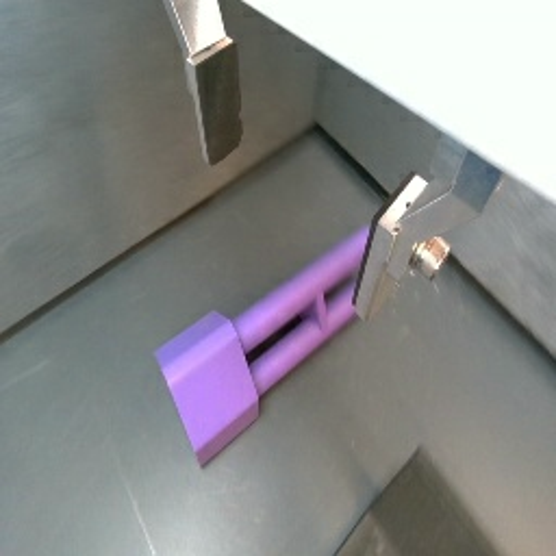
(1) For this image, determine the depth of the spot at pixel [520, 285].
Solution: 23.4 cm
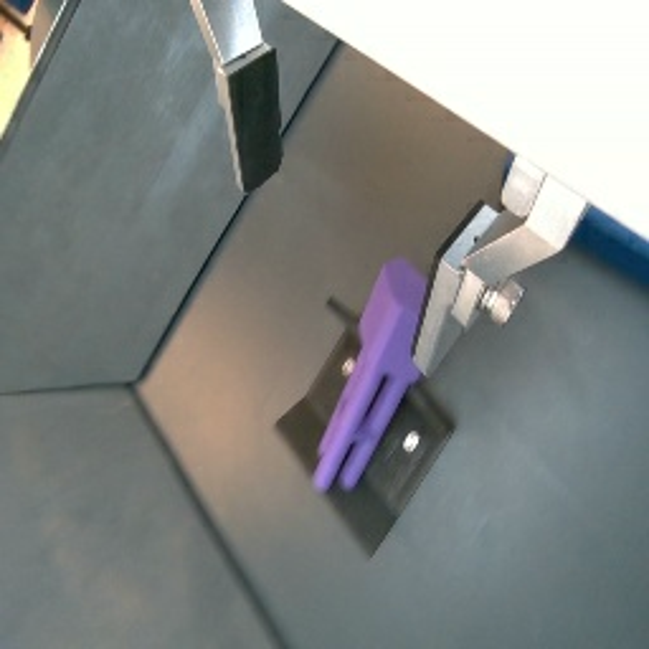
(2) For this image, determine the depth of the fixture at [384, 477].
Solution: 35.3 cm
